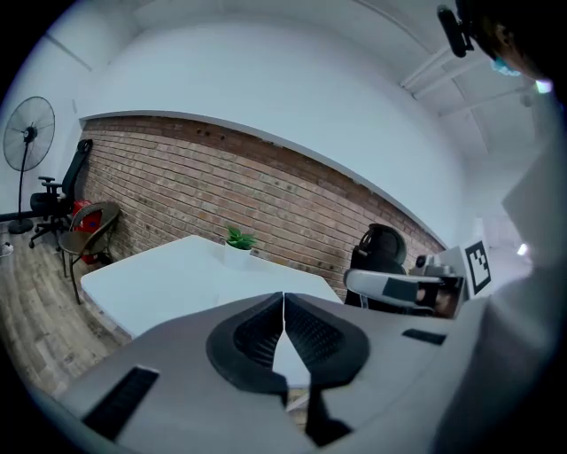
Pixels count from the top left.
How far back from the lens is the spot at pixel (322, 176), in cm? 86.3 cm
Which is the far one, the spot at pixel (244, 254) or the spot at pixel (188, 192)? the spot at pixel (188, 192)
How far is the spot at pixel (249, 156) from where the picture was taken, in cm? 78.9 cm
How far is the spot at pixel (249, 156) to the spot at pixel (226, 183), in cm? 23.0 cm
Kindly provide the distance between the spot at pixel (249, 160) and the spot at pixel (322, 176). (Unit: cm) 49.8 cm
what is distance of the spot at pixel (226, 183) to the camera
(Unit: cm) 79.1 cm
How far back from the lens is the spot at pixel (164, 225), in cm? 76.2 cm
